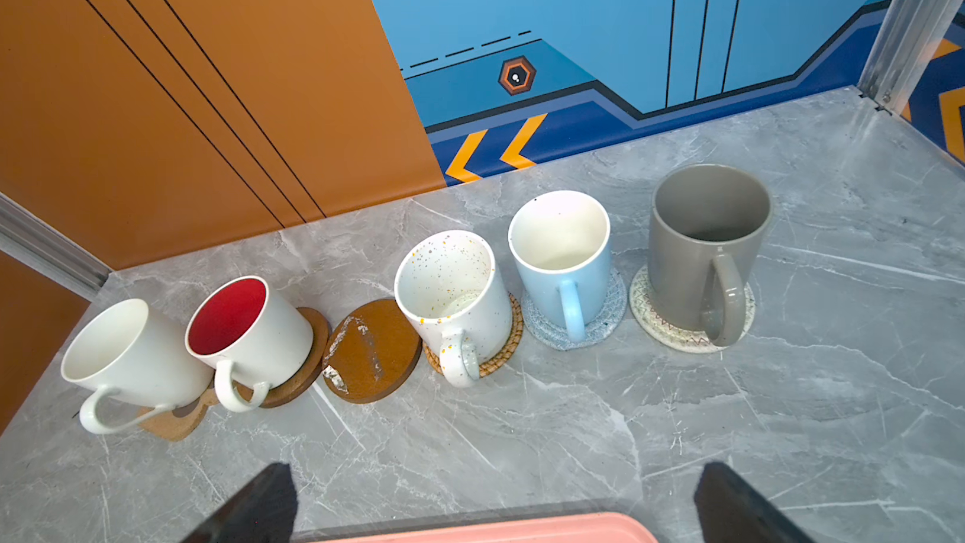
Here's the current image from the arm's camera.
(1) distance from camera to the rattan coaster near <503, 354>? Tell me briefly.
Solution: The rattan coaster near <503, 354> has a depth from the camera of 38.9 centimetres.
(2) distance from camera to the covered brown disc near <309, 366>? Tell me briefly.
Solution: The covered brown disc near <309, 366> has a depth from the camera of 42.6 centimetres.
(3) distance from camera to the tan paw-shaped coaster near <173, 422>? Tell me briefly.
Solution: The tan paw-shaped coaster near <173, 422> has a depth from the camera of 43.1 centimetres.
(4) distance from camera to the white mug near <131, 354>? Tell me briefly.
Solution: The white mug near <131, 354> has a depth from the camera of 36.6 centimetres.
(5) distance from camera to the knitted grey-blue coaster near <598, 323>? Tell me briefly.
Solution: The knitted grey-blue coaster near <598, 323> has a depth from the camera of 38.3 centimetres.
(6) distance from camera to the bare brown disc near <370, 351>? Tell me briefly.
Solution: The bare brown disc near <370, 351> has a depth from the camera of 41.9 centimetres.
